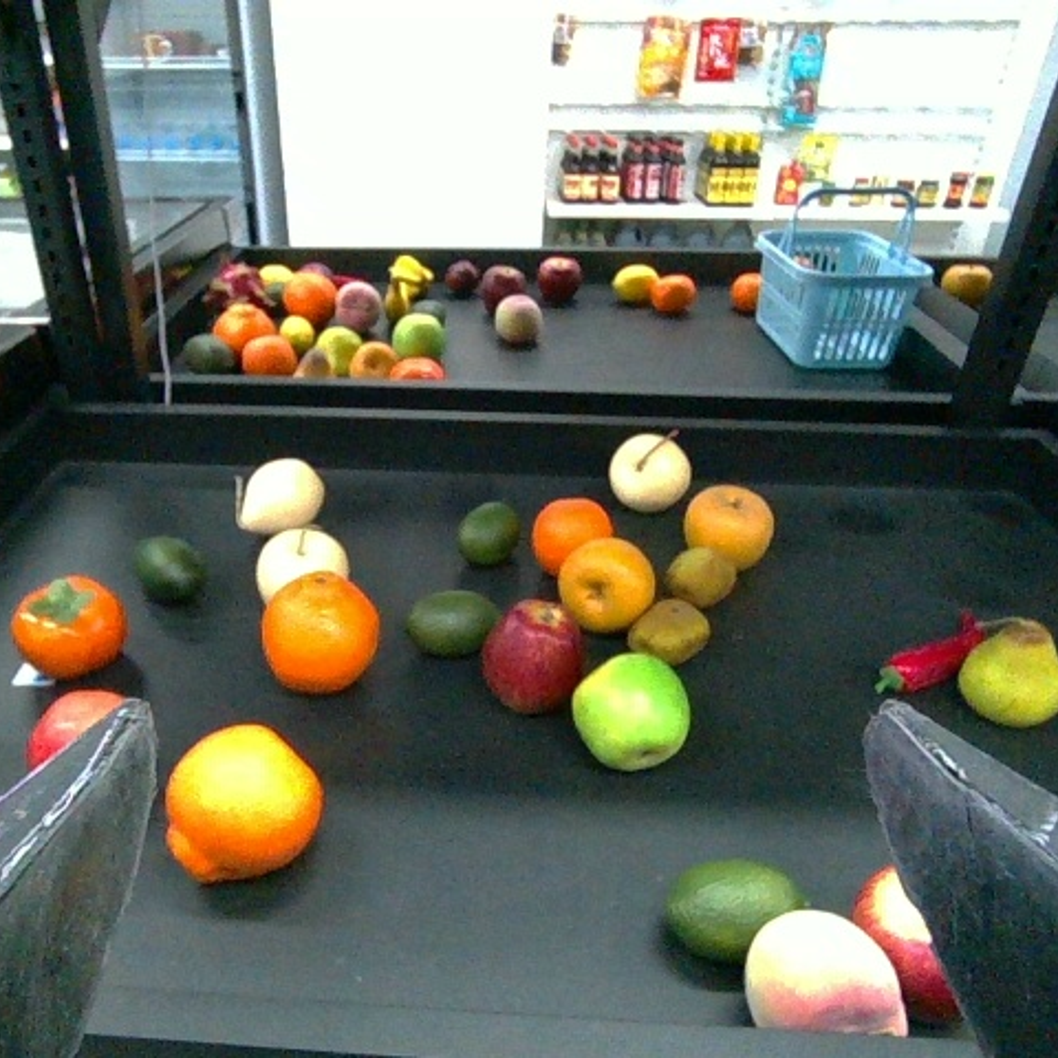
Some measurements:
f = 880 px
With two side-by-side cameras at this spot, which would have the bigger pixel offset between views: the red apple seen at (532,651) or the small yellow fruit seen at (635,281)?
the red apple
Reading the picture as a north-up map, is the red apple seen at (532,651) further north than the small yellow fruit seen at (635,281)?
no
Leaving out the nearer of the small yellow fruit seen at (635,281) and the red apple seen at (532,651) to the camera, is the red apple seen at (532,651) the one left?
no
